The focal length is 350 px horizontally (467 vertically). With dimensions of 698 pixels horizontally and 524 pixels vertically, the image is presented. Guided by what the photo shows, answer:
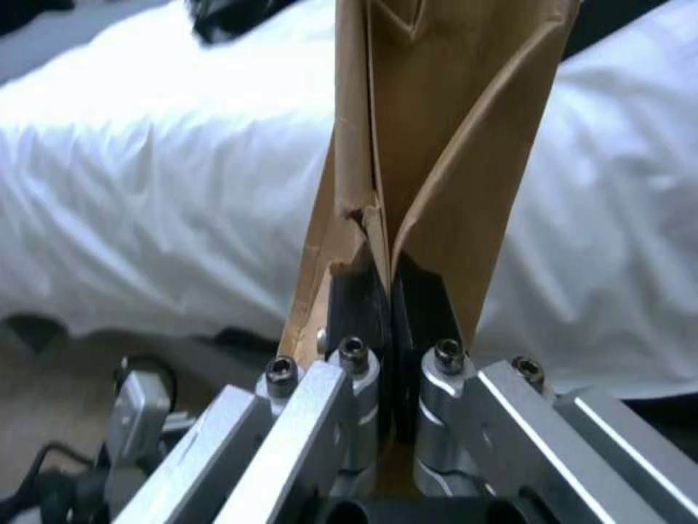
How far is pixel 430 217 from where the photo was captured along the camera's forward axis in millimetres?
128

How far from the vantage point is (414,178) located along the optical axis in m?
0.141

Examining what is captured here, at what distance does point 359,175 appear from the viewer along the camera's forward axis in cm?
11.9

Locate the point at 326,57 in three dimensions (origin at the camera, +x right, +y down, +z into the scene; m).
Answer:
(-0.022, -0.156, 0.355)

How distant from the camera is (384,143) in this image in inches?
5.37

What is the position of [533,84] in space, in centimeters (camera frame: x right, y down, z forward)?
(6.5, -4.8, 12.3)

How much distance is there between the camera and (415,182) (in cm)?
14.1

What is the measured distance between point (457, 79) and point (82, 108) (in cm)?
49.3

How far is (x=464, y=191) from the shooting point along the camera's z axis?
0.129m

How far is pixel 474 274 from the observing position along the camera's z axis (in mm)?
140

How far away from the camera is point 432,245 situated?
131mm

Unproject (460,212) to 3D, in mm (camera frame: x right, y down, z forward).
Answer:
(42, -15, 131)

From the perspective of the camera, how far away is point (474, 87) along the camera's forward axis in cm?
13.6
